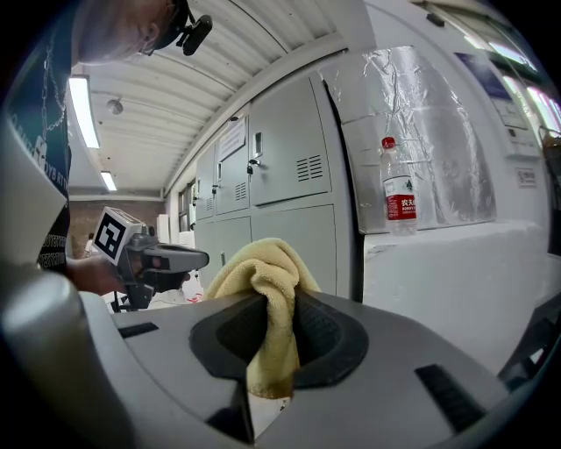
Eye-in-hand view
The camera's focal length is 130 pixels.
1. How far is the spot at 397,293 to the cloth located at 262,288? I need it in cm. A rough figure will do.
24 cm.
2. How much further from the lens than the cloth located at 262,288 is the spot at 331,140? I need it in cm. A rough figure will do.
20 cm.
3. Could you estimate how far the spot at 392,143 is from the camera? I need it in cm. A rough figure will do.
23 cm.
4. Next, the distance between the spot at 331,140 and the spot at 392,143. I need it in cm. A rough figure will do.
15 cm.
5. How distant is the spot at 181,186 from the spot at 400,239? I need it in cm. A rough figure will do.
433 cm.
